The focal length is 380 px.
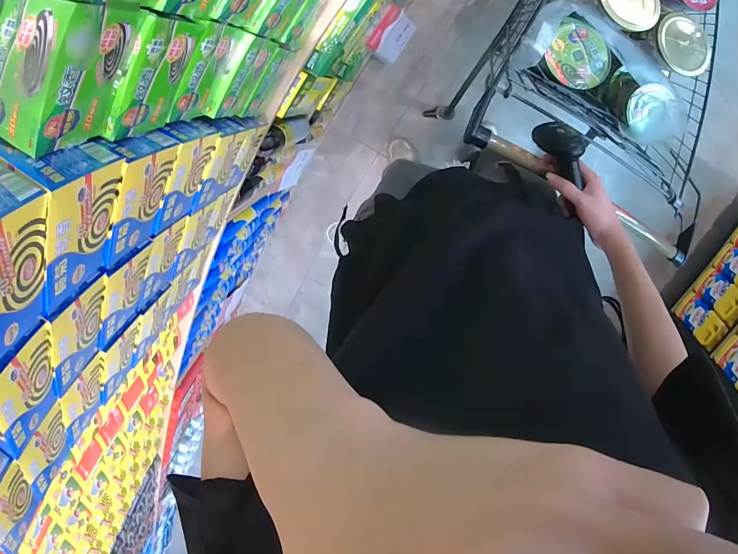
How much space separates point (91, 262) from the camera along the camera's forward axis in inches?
13.19

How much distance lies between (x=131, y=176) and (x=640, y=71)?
2.846ft

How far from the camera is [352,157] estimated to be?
1.431m

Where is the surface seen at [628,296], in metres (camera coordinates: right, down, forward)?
(0.324, 0.016, 0.401)

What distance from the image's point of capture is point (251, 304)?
1.749 metres

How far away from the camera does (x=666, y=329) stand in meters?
0.346

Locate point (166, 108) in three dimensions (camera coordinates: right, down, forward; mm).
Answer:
(-245, -207, 382)

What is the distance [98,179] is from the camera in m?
0.277

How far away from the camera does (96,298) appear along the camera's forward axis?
375mm

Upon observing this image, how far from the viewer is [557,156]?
49.2 cm

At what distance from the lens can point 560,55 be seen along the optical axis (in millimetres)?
581

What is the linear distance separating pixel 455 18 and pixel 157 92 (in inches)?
48.61

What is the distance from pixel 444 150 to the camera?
1388mm

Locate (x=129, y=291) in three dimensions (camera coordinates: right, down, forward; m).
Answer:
(-0.331, 0.012, 0.455)
